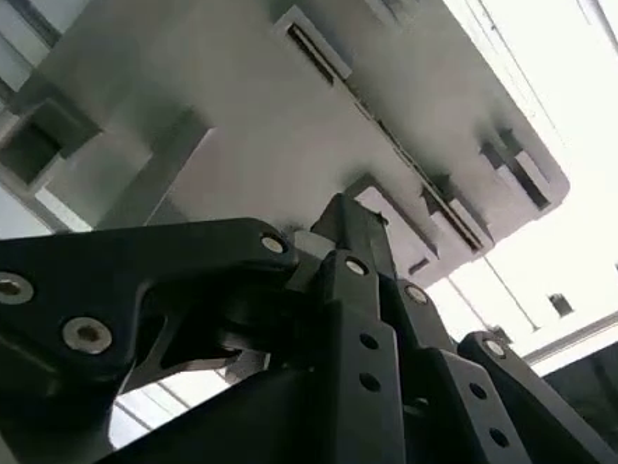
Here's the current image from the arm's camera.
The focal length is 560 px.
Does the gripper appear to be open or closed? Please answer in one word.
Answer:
Closed
Work out how far the spot near 218,92 is from the camera's viewpoint. Give it in cm. Just the number.
Answer:
26.1
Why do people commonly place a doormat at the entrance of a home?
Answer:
A doormat allows people to wipe dirt and moisture from their shoes before entering.
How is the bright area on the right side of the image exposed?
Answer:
It is overexposed, appearing almost pure white with little detail.
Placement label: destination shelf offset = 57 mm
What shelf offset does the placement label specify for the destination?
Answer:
The label specifies a destination shelf offset of 57 mm.
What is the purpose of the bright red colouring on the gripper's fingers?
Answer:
The gripper's fingers are not bright red; they are black.
